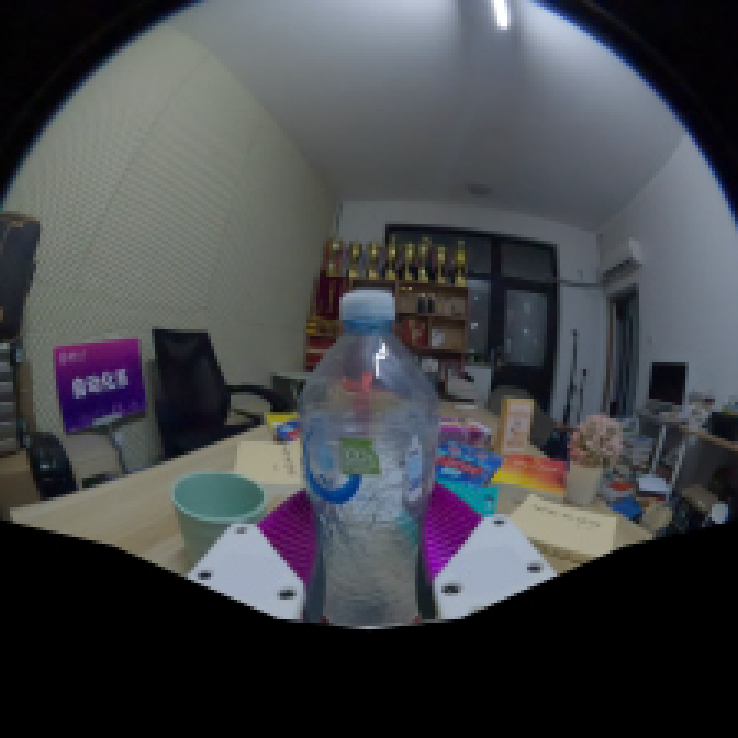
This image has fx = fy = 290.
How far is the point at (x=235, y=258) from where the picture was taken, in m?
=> 2.0
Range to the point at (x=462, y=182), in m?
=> 2.7
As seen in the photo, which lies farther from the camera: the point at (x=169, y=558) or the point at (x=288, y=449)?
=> point at (x=288, y=449)
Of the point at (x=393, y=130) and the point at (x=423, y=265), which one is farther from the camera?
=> point at (x=423, y=265)
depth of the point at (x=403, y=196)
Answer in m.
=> 3.3
